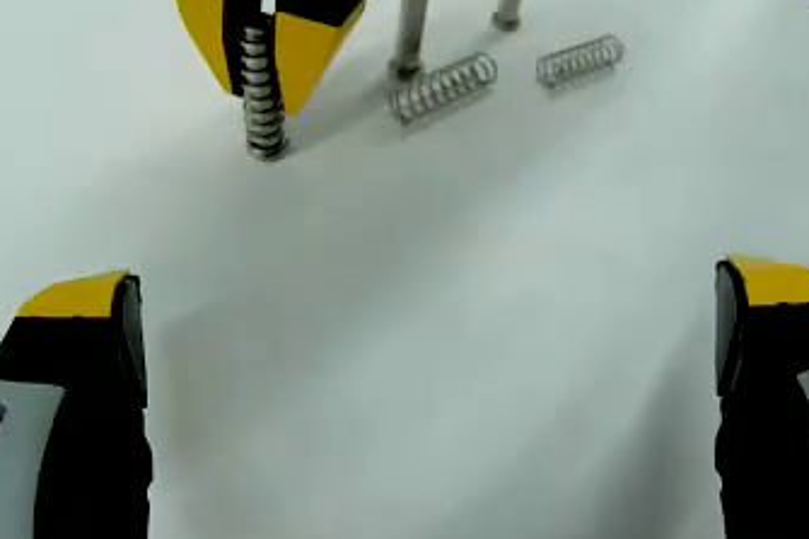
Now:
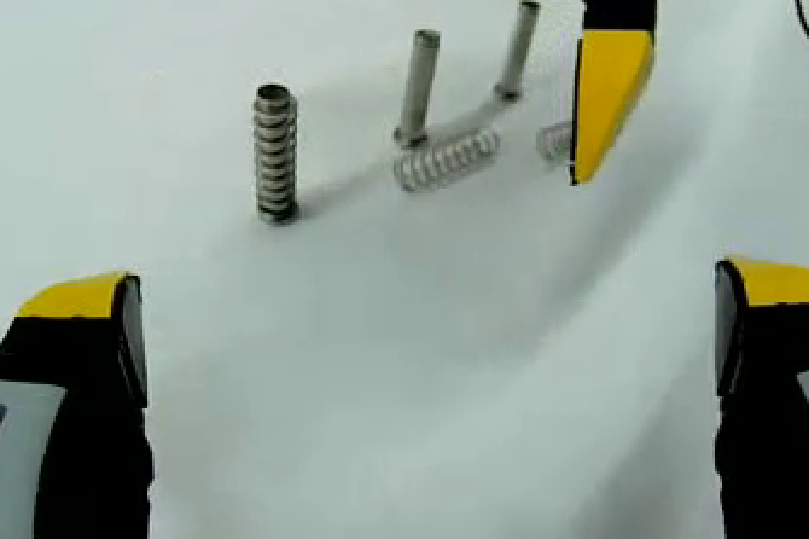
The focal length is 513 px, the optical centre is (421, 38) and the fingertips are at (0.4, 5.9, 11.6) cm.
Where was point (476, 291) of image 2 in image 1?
[476, 227]
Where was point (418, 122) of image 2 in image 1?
[412, 51]
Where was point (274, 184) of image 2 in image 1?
[262, 118]
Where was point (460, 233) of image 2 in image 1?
[458, 165]
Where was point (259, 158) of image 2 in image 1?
[246, 90]
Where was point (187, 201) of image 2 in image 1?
[176, 145]
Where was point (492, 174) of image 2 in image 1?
[490, 104]
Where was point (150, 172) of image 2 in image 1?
[140, 119]
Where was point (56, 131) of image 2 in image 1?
[46, 90]
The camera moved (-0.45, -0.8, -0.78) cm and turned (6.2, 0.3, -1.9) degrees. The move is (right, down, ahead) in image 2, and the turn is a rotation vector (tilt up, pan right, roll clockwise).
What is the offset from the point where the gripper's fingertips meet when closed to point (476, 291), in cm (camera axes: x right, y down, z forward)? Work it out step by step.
Same point in image 1: (476, 227)
Lens distortion: too large to triangulate
Depth by eye ≈ 17.5 cm
Right of the camera ≈ 2.1 cm
Down from the camera ≈ 9.5 cm
From the fingertips = (right, down, depth) − fingertips = (2.1, 9.5, 17.5) − (0.4, 5.9, 11.6) = (1.7, 3.6, 5.9) cm
Between the fingers? no
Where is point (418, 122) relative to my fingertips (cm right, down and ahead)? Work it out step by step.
Same point in image 1: (412, 51)
Lens distortion: small
With the camera's turn undone = (412, 51) rotated by (-6.2, -0.3, 1.9) degrees = (408, 107)
Disparity in y = 107 − 122 = -15 px
Pixels from centre = 107 − 38 = 69 px
Depth = (focal length × move down − pixels from centre × move ahead) / disparity = (513 × (-0.8) − 69 × (-0.78)) / (-15) = (-410.4 − (-53.82)) / (-15) = -356.58 / (-15) = 23.8 cm
Right of the camera = (x − centre x) × depth / focal length = (418 − 421) × 23.8 / 513 = -0.1 cm
Down from the camera = (y − centre y) × depth / focal length = (122 − 38) × 23.8 / 513 = 3.9 cm
From the fingertips = (right, down, depth) − fingertips = (-0.1, 3.9, 23.8) − (0.4, 5.9, 11.6) = (-0.5, -2.0, 12.2) cm
Between the fingers? no
